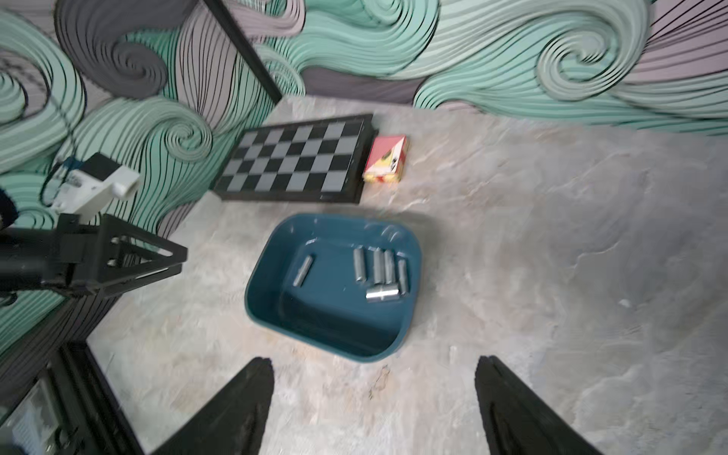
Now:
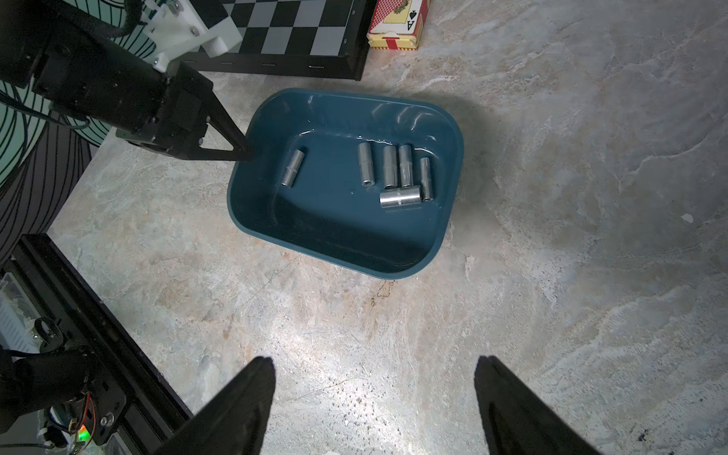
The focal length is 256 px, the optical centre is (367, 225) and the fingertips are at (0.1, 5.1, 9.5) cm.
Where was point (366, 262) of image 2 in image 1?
[354, 349]
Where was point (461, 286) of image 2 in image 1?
[448, 375]
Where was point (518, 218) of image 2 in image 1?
[488, 309]
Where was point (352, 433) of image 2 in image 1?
out of view
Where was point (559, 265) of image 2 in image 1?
[529, 350]
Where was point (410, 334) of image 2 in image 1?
[405, 427]
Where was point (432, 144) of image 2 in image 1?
[406, 249]
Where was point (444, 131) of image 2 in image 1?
[411, 240]
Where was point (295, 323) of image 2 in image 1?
[298, 421]
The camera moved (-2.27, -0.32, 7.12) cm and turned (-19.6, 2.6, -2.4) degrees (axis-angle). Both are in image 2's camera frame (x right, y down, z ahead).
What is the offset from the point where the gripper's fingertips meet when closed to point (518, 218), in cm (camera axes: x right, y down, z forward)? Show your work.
In image 1: (488, 309)
Lens distortion: small
Without the rotation = (488, 309) rotated by (19.6, -2.6, 2.4) degrees = (467, 222)
Shift in x = 467 - 518 = -51 px
Pixels from centre = 467 - 367 = 100 px
Depth = (focal length * move right - pixels from centre * move ahead) / shift = (256 * (-2.27) - 100 * 7.12) / (-51) = (-581.12 - 712) / (-51) = -1293.12 / (-51) = 25.4 cm
Right of the camera = (x - centre x) * depth / focal length = (518 - 367) * 25.4 / 256 = 15.0 cm
Down from the camera = (y - centre y) * depth / focal length = (218 - 225) * 25.4 / 256 = -0.7 cm
From the fingertips = (right, down, depth) - fingertips = (15.0, -0.7, 25.4) - (0.1, 5.1, 9.5) = (14.9, -5.8, 15.9) cm
Is that point where the fingertips would close? no
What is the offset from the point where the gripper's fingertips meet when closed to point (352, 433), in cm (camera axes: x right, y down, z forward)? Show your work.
In image 1: out of view, so can't triangulate
Depth by eye ≈ 26.9 cm
Right of the camera ≈ -1.6 cm
Down from the camera ≈ 20.5 cm
From the fingertips = (right, down, depth) - fingertips = (-1.6, 20.5, 26.9) - (0.1, 5.1, 9.5) = (-1.7, 15.4, 17.4) cm
Is that point where the fingertips would close? no
